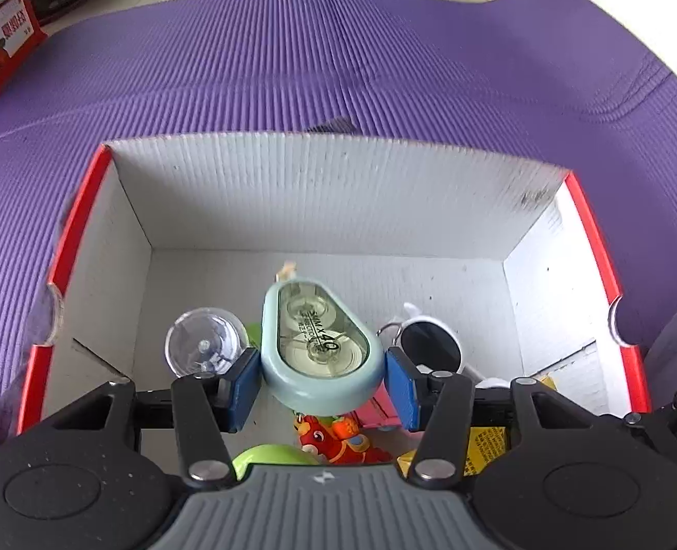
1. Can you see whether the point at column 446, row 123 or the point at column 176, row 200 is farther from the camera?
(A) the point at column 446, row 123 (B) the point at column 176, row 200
(A)
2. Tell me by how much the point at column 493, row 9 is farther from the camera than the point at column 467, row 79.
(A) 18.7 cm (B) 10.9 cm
(A)
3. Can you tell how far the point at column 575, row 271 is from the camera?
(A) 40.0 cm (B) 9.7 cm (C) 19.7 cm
(C)
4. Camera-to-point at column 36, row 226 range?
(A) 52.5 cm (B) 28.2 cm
(B)
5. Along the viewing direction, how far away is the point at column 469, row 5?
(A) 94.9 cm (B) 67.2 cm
(B)
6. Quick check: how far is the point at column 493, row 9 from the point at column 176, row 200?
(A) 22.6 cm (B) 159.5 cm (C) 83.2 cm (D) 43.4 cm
(C)
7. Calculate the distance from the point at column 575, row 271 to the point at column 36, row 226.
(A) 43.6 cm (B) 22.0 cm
(A)
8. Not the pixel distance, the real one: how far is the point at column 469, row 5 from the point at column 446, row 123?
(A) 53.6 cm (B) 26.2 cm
(A)
